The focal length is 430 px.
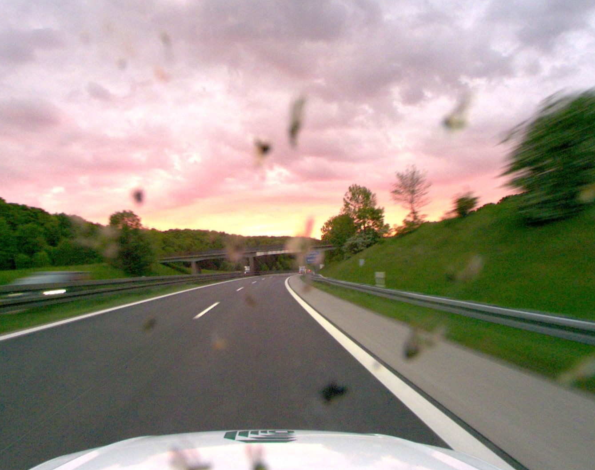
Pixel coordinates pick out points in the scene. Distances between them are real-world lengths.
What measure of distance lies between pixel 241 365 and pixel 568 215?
59.0 ft

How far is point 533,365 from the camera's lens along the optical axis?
649 cm

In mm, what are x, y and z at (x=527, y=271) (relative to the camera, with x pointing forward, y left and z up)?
(15262, -7582, -1249)

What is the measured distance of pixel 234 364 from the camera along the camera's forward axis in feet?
22.1

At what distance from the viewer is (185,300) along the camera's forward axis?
21.2 meters

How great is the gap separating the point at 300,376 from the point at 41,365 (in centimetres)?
415

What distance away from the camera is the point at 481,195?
37.1 meters

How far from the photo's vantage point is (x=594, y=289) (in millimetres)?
11348

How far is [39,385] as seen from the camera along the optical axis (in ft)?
17.4

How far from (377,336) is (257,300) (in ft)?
38.0

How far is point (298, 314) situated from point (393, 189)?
41.7 meters

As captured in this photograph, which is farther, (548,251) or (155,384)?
(548,251)

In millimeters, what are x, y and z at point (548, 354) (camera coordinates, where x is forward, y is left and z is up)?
(6577, -3605, -1745)

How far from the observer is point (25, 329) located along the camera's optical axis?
1029cm

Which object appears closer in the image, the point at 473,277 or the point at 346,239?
the point at 473,277

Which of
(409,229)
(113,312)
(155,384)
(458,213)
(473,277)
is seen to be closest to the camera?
(155,384)

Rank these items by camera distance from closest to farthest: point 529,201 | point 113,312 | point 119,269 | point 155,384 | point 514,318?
point 155,384 → point 514,318 → point 113,312 → point 529,201 → point 119,269

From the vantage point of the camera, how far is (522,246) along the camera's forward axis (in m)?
18.4

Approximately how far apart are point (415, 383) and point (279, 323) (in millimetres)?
6475

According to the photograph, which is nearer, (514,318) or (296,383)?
(296,383)

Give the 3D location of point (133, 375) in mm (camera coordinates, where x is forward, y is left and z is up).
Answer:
(5878, 2389, -2009)

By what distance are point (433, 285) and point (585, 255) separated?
6.05m

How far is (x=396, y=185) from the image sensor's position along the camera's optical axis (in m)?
51.8
